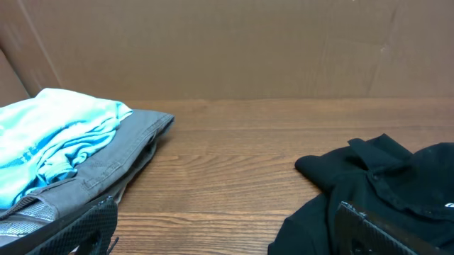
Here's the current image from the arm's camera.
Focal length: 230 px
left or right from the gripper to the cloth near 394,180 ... Right
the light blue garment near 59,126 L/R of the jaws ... Left
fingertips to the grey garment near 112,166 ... 24.4 centimetres
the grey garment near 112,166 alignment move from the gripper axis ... Left: 14.6 centimetres and down: 9.9 centimetres
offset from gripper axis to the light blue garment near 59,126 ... Left: 22.7 centimetres and down: 6.0 centimetres
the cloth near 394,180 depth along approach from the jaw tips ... 18.4 centimetres
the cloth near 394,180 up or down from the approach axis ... Down
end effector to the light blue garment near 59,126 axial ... 20.5 centimetres
